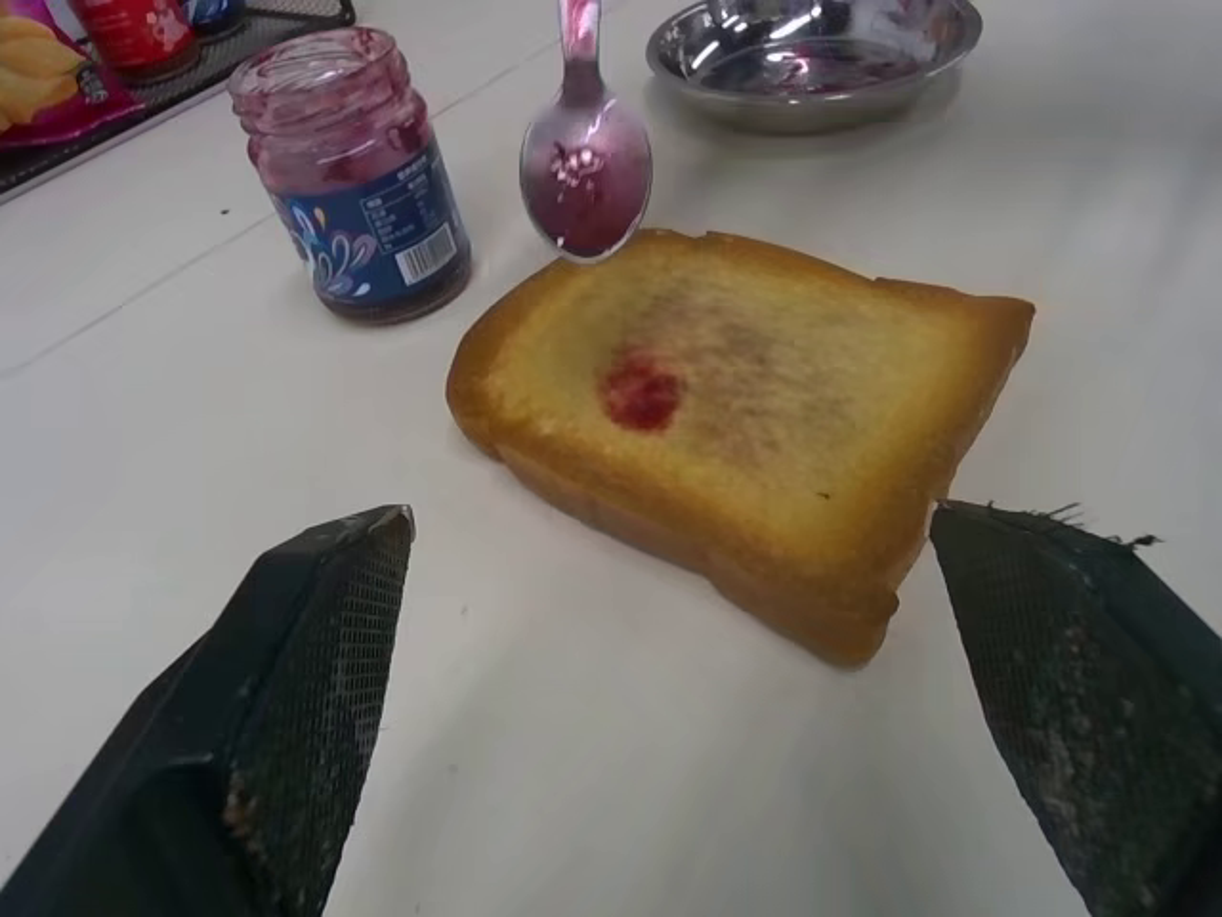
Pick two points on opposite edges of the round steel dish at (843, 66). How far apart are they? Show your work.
True size ≈ 12.5 cm
Opposite edges: (650, 66), (957, 66)
Size in pixels = 957 − 650 = 307 px
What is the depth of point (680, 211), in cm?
29.2
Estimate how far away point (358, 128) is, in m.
0.221
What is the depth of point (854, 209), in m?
0.276
